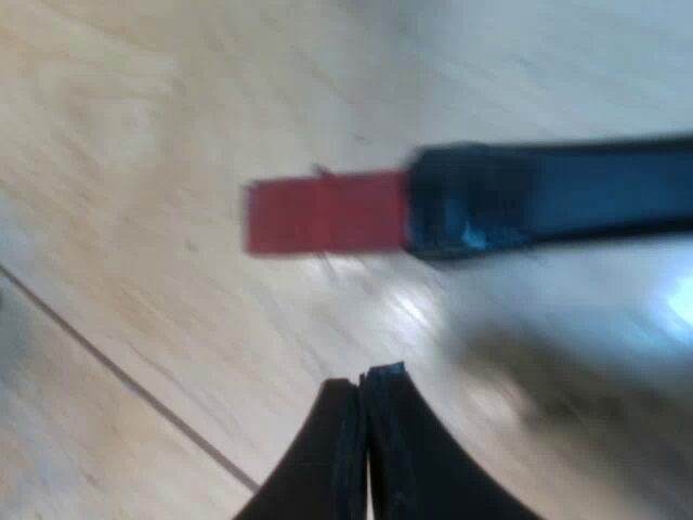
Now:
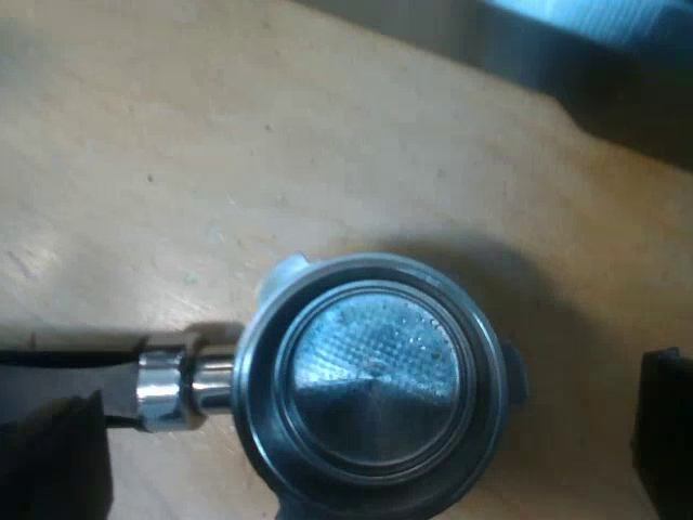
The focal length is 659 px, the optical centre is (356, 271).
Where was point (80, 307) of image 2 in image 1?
[631, 101]
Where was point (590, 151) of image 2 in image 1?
out of view
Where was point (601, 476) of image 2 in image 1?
out of view
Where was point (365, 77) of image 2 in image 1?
out of view
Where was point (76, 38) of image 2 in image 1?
out of view
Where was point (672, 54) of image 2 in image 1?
out of view
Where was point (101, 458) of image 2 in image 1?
on the gripper
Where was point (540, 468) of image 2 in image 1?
out of view
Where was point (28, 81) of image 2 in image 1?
out of view
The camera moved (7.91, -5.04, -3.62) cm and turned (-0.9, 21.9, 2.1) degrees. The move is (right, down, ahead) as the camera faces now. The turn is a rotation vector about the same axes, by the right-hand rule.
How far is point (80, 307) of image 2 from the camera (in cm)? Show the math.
Same point in image 1: (631, 101)
Lens distortion: small
With the camera's turn undone = (631, 101) rotated by (0.9, -21.9, -2.1) degrees = (359, 98)
Parallax in x = 359 − 80 = 279 px
Pixels from centre = 359 − 356 = 3 px
Depth = (focal length × move right − pixels from centre × move ahead) / parallax = (659 × 7.91 − 3 × (-3.62)) / 279 = (5212.69 − (-10.86)) / 279 = 5223.55 / 279 = 18.7 cm
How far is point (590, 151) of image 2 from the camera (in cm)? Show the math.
Same point in image 1: out of view, so can't triangulate
Depth by eye ≈ 16.6 cm
